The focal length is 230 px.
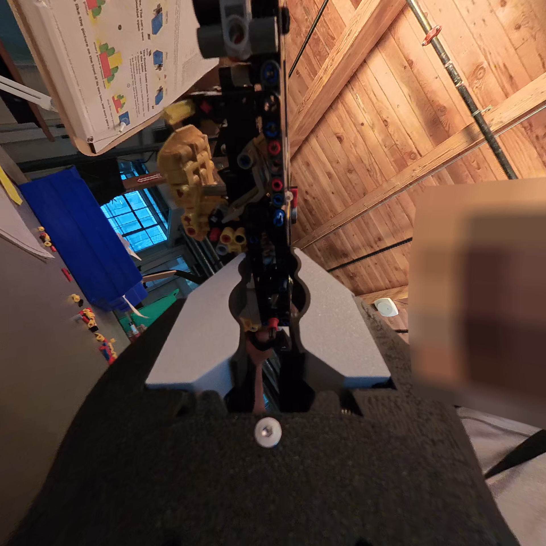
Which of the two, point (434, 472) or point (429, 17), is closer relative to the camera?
point (434, 472)

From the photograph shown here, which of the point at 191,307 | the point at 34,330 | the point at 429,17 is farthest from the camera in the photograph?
the point at 429,17

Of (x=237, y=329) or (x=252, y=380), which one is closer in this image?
(x=237, y=329)

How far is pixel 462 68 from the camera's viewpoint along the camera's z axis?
1.763 meters

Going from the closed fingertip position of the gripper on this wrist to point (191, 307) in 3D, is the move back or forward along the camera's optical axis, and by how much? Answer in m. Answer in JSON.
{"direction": "back", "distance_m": 0.064}

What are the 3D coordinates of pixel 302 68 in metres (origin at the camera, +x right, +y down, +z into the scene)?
(0.347, -2.438, 2.726)

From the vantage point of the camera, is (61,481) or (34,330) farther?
(34,330)

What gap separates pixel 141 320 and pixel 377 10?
109.98 inches

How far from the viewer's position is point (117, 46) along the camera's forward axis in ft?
1.128

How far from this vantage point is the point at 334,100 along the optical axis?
2.625 meters

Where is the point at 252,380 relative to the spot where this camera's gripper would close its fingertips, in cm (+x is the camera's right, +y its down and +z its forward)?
(-2.0, 11.8, 6.7)

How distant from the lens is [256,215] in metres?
0.118

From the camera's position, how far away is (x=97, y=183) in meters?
1.292

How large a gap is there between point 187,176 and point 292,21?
371.8 cm

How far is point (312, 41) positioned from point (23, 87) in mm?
3236

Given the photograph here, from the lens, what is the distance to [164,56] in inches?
16.94

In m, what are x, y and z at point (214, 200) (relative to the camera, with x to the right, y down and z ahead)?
(-0.032, -0.040, 0.126)

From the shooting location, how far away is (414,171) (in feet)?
6.646

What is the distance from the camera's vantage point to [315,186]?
11.010ft

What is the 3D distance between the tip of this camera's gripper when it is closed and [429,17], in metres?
2.831

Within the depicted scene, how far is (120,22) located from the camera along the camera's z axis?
0.326 meters

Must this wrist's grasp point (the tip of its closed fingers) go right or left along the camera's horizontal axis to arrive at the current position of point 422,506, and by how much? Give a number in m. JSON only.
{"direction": "right", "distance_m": 0.026}

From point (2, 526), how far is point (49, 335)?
6.43 inches

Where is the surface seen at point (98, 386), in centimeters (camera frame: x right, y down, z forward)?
(-4.7, 3.1, 6.2)

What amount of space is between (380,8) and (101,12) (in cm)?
244.6

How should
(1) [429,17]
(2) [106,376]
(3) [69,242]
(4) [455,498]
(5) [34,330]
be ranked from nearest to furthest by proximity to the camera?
(4) [455,498] → (2) [106,376] → (5) [34,330] → (3) [69,242] → (1) [429,17]

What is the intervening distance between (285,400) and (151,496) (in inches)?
5.96
